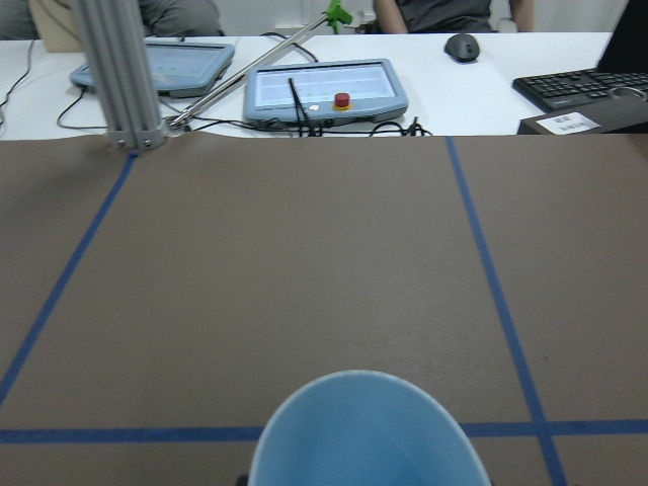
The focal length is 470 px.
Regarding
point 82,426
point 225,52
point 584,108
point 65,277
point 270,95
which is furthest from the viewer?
point 225,52

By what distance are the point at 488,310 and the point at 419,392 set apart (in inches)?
9.92

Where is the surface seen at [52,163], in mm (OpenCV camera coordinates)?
(-337, -96, 577)

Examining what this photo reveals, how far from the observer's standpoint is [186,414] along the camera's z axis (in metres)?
0.33

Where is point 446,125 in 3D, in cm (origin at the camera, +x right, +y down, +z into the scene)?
(22.0, -21.0, 84.4)

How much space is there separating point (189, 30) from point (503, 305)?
3.698ft

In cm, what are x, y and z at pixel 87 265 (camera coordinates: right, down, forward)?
(-22.6, 2.3, 44.6)

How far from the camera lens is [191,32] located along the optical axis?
1213mm

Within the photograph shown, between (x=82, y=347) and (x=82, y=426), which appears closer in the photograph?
(x=82, y=426)

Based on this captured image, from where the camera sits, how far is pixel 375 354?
369mm

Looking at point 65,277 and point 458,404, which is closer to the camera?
point 458,404

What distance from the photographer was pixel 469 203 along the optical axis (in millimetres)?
510

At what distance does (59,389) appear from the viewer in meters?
0.35

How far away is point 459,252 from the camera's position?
452mm

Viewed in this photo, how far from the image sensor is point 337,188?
53.1 cm

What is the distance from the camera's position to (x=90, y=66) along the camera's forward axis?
20.77 inches

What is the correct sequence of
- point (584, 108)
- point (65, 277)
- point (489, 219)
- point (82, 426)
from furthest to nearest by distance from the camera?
point (584, 108), point (489, 219), point (65, 277), point (82, 426)

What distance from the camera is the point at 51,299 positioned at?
1.366 feet

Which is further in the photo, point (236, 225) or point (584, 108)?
point (584, 108)

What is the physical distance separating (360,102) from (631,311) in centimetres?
58.0

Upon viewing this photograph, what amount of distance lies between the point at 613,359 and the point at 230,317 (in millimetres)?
307

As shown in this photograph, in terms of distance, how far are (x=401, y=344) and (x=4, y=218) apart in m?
0.44

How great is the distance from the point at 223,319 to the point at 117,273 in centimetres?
12.1
